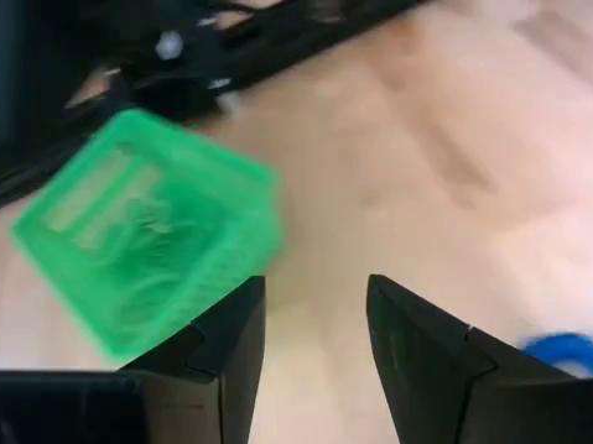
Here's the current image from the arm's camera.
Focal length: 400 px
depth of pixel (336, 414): 179 millimetres
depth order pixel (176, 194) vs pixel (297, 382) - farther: pixel (176, 194)
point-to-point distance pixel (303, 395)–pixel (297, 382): 7 millimetres
